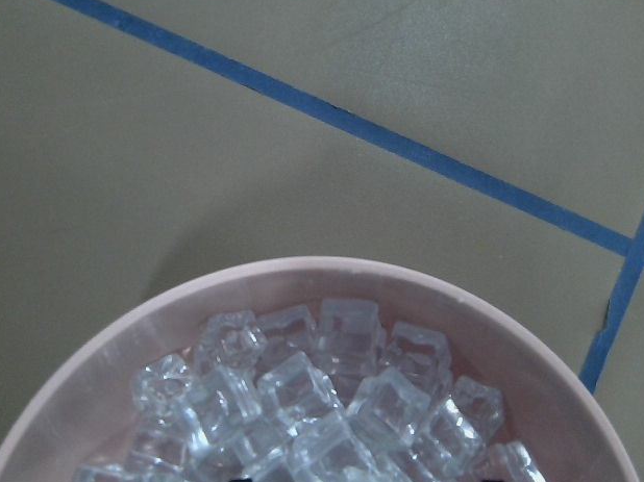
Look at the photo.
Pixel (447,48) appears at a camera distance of 250 mm.
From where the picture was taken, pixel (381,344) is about 188 mm away.
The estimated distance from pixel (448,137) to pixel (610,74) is 94 mm.
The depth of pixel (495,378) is 182 mm.
